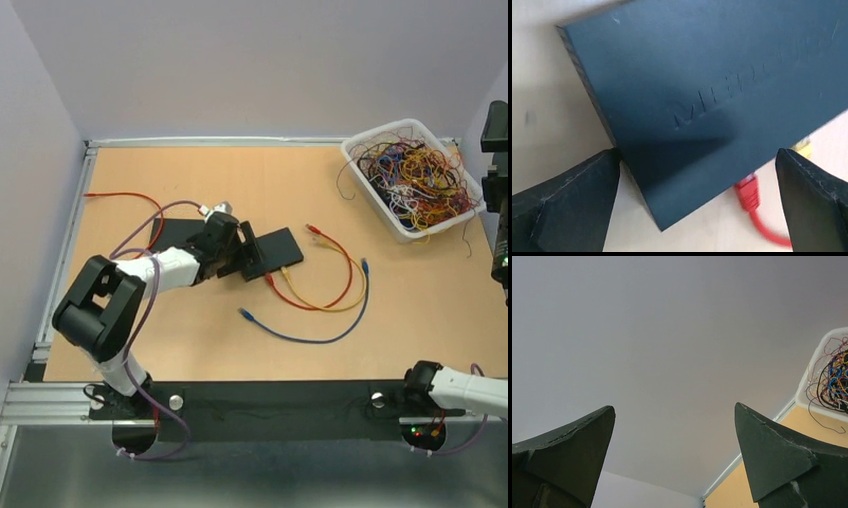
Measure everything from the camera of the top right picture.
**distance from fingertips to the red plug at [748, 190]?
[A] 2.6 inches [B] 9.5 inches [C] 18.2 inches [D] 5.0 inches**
[A]

